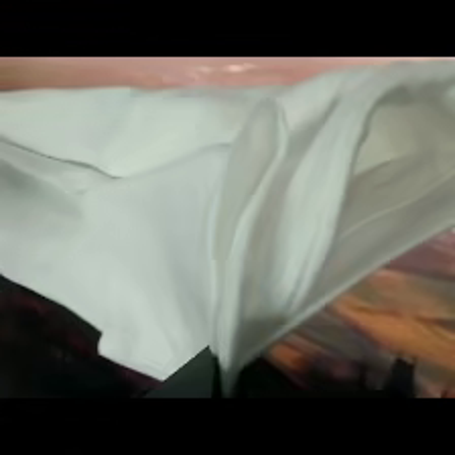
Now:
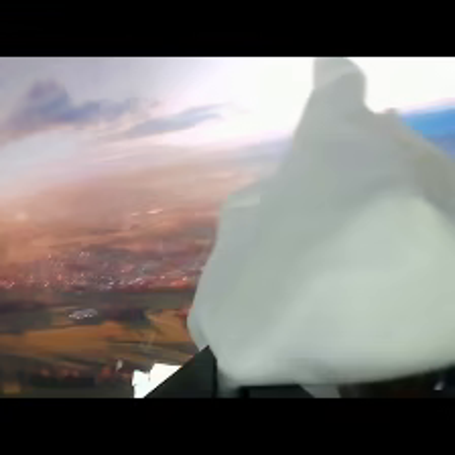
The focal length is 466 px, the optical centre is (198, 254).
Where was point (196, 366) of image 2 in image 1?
on the gripper
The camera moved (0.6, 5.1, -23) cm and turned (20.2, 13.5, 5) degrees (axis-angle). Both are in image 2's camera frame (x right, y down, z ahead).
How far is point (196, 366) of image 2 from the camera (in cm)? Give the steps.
In image 1: it moves with the camera, so can't triangulate
Depth by eye ≈ 16.2 cm
